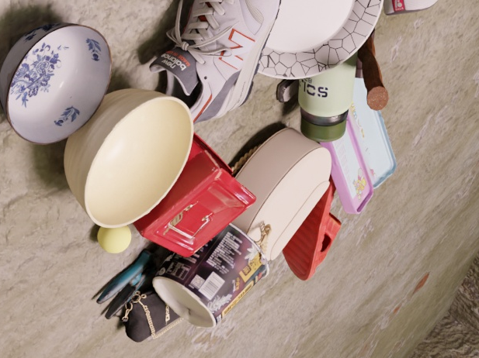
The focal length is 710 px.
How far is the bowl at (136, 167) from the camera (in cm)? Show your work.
Edge pixels: (124, 89), (124, 226)
Physical size parallel to the image plane ≈ 14.2 cm
Size in pixels = 226 - 89 = 137 px
Distance = focal length * physical size / size in pixels = 710 * 14.2 / 137 = 73.6 cm
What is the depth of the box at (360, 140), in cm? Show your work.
Edge pixels: (360, 78), (354, 214)
Physical size parallel to the image plane ≈ 22.0 cm
Size in pixels = sqrt((360 - 354)^2 + (214 - 78)^2) = 136 px
Distance = focal length * physical size / size in pixels = 710 * 22.0 / 136 = 114.9 cm
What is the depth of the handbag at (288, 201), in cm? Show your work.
Edge pixels: (312, 140), (244, 232)
Physical size parallel to the image plane ≈ 17.3 cm
Size in pixels = sqrt((312 - 244)^2 + (232 - 140)^2) = 114 px
Distance = focal length * physical size / size in pixels = 710 * 17.3 / 114 = 107.7 cm
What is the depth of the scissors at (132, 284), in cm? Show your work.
Edge pixels: (102, 315), (165, 253)
Physical size parallel to the image plane ≈ 11.9 cm
Size in pixels = sqrt((165 - 102)^2 + (315 - 253)^2) = 88 px
Distance = focal length * physical size / size in pixels = 710 * 11.9 / 88 = 96.0 cm
